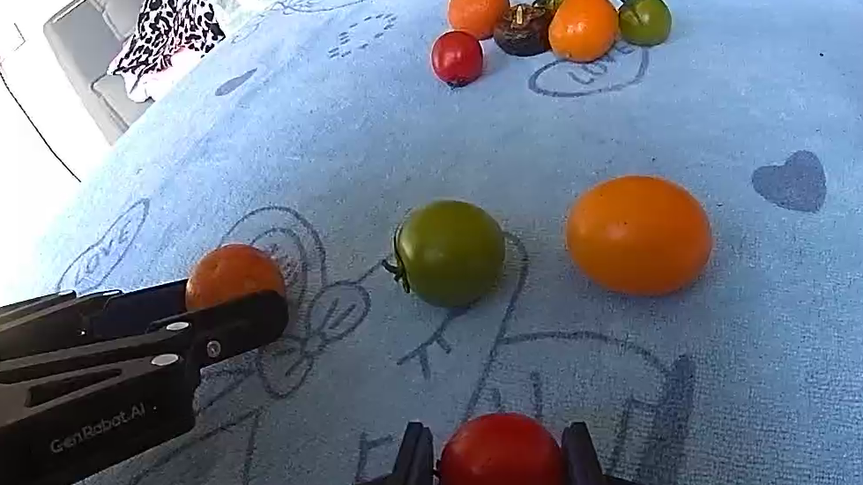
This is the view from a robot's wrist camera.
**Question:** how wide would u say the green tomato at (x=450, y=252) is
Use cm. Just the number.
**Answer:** 3.6

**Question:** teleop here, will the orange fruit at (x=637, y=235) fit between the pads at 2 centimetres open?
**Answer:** no

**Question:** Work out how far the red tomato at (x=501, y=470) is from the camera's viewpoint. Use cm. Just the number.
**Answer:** 10.9

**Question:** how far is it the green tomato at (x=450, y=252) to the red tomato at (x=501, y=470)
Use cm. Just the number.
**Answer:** 7.9

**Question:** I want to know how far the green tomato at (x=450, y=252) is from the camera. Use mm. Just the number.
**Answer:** 168

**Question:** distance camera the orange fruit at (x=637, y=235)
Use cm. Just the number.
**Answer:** 15.1

